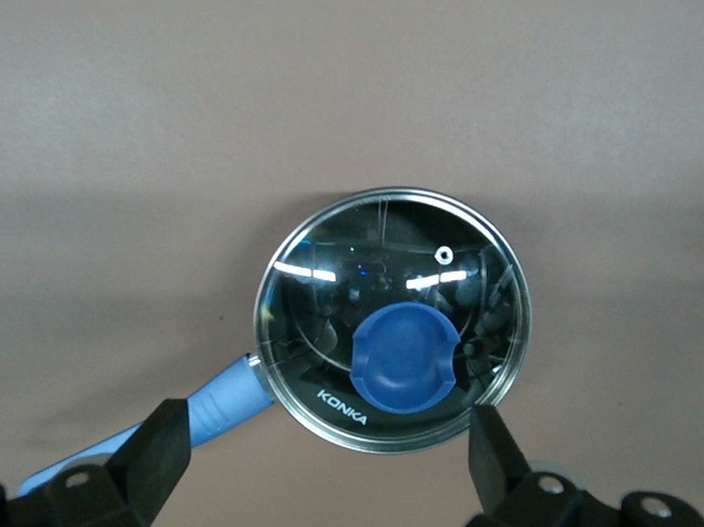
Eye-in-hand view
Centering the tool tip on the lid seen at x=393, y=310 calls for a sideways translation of 0.027 m right.
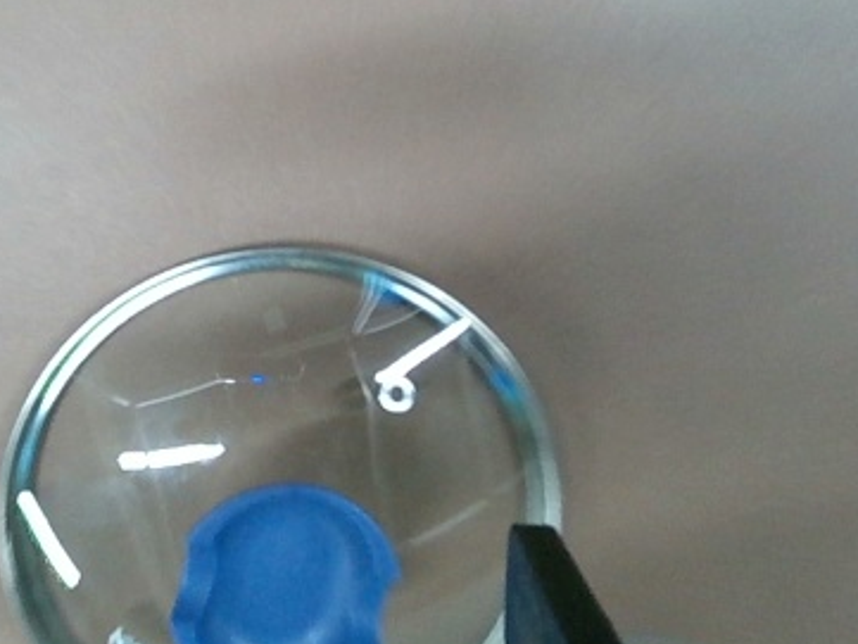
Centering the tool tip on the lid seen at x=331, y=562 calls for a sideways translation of 0.020 m right.
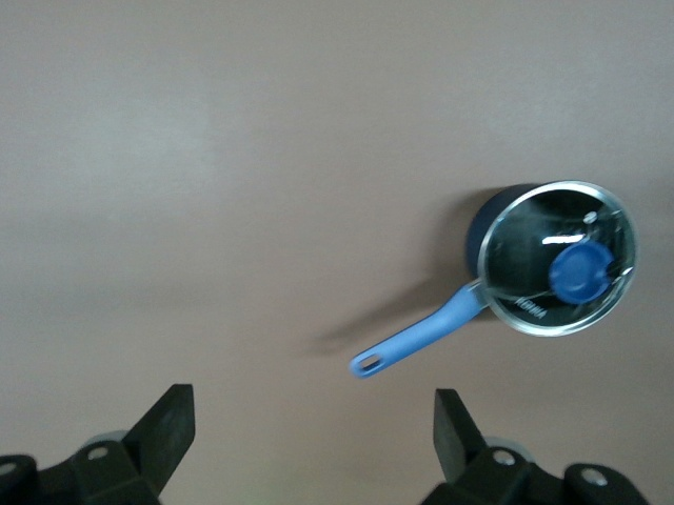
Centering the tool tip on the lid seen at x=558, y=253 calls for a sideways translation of 0.240 m right.
